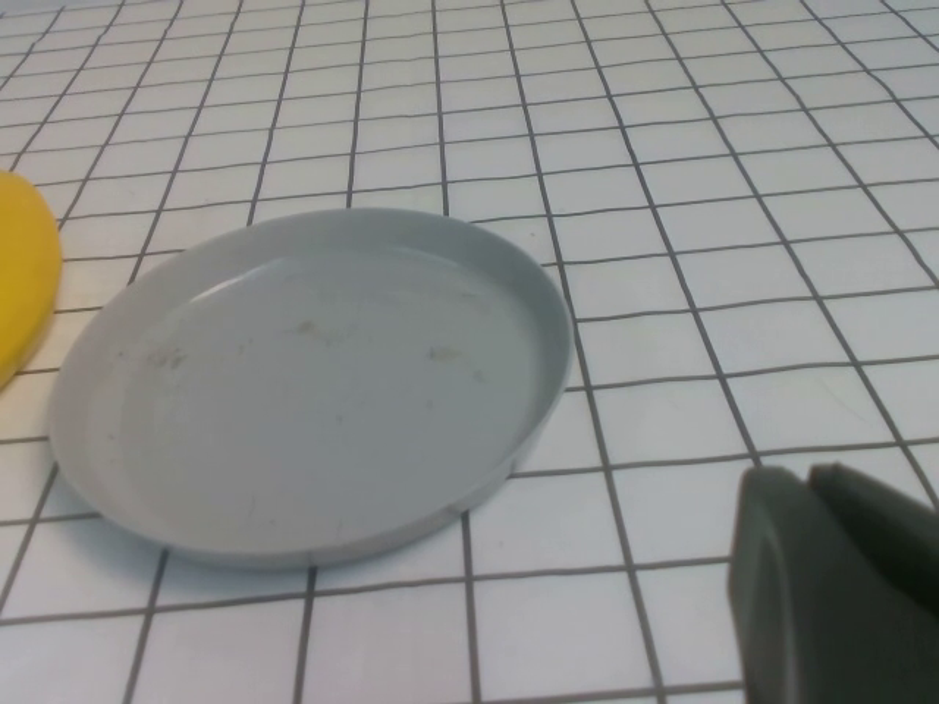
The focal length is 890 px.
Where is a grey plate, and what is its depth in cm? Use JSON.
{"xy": [320, 382], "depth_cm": 33.6}
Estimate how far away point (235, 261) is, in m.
0.385
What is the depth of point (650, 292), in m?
0.362
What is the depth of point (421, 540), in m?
0.279
